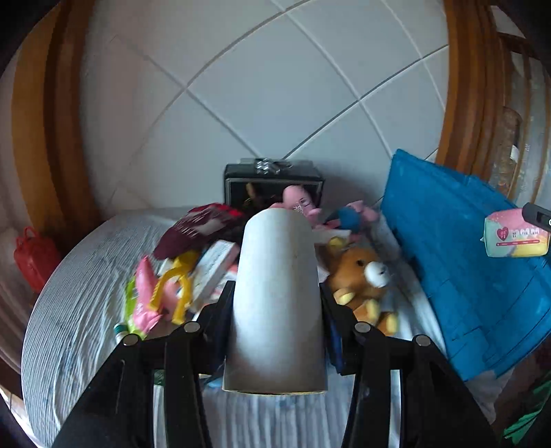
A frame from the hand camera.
Which edge of the photo, left or right, is the brown teddy bear farther from? -> left
If the image is split into two equal columns numbered 0 and 1 from the right, which holds the brown teddy bear, column 0 or column 1? -> column 0
In a re-render with exponential distance fog, which would show stronger contrast, the brown teddy bear or the white paper roll? -> the white paper roll
